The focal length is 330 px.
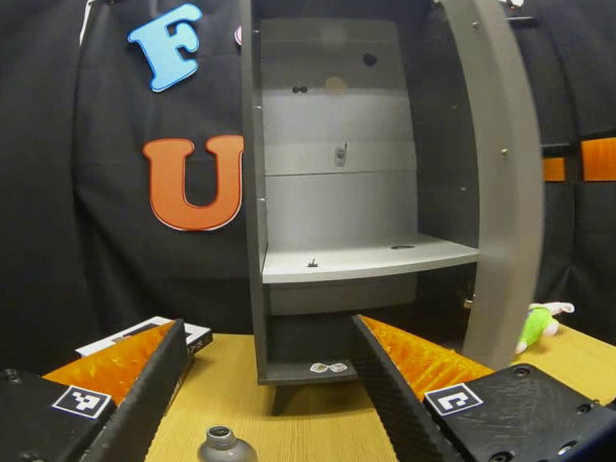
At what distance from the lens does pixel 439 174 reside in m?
0.582

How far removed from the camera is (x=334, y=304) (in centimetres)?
70.6

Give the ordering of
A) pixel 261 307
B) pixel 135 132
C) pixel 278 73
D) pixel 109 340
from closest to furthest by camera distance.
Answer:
pixel 261 307 < pixel 109 340 < pixel 278 73 < pixel 135 132

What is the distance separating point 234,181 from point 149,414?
0.764 meters

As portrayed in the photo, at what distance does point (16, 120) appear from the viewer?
544 mm

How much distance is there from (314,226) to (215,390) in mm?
459

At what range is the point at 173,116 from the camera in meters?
0.811

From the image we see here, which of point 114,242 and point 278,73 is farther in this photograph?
point 114,242

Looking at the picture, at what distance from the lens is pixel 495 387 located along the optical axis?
0.081 meters

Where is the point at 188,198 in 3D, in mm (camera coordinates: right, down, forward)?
(-315, -92, 811)

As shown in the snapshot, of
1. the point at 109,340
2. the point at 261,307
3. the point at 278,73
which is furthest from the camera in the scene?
the point at 278,73

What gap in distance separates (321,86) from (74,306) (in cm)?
94.9

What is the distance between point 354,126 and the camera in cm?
66.3

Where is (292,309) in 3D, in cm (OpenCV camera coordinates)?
(-3.0, 19.8, 70.2)

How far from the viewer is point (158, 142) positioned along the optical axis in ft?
2.624

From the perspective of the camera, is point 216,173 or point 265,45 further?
point 216,173

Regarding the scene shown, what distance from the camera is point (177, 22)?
0.803m

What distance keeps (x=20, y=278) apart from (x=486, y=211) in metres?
1.016

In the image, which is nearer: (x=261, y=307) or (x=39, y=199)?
(x=261, y=307)

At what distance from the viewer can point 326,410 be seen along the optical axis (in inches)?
21.42

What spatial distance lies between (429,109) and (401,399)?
0.623 metres

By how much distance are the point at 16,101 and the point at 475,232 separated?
1.099 m

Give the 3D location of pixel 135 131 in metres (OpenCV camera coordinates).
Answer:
(-0.497, -0.314, 0.798)
